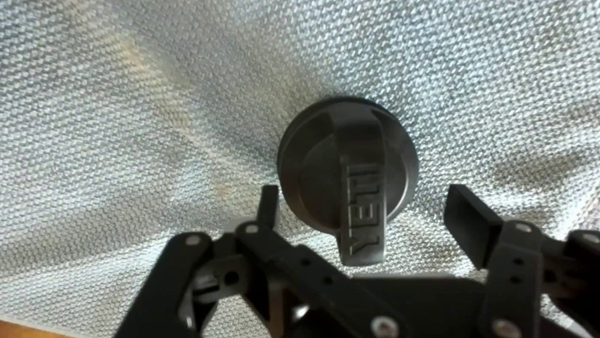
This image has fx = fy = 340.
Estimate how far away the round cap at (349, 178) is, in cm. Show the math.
True size ≈ 7.3 cm
Endpoints: (279, 147), (406, 204)
Apparent size = sqrt((406 - 279)^2 + (204 - 147)^2) = 139 px
Distance from the camera = focal length * true size / apparent size = 340 * 7.3 / 139 = 17.9 cm
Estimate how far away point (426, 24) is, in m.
0.200
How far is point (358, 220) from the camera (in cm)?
14.8
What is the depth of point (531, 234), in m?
0.115
